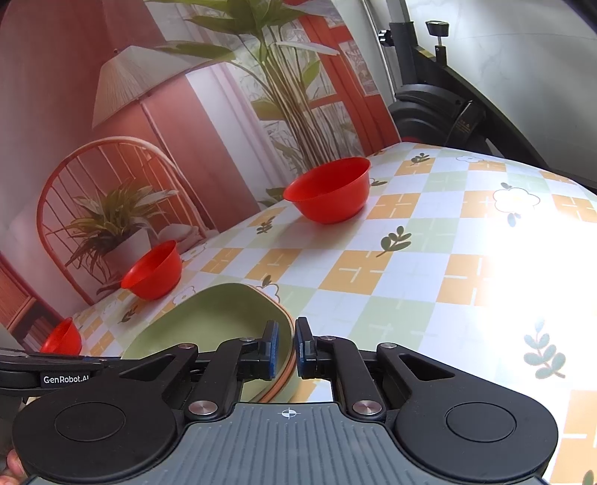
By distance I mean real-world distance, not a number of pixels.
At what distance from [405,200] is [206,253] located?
0.33 m

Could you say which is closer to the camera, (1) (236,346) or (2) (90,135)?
(1) (236,346)

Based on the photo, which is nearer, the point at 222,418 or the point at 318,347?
the point at 222,418

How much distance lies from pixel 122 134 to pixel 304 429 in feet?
2.08

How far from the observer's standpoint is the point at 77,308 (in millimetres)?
630

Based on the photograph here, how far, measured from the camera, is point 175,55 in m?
0.44

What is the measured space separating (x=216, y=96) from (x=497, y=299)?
0.60 metres

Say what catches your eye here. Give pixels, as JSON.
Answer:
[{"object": "green plate", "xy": [209, 317]}]

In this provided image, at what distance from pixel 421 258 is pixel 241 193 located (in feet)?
1.58

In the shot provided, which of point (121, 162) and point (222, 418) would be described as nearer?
point (222, 418)

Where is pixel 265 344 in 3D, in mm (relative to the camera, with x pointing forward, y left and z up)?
(103, 8, -32)

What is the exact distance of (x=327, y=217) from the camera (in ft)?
1.09

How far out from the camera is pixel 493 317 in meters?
0.15

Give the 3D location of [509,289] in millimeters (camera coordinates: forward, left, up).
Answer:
(159, -167, -21)

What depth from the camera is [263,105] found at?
0.55 meters

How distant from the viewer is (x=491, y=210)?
229 mm

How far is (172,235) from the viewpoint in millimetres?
637

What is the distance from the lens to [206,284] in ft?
1.23
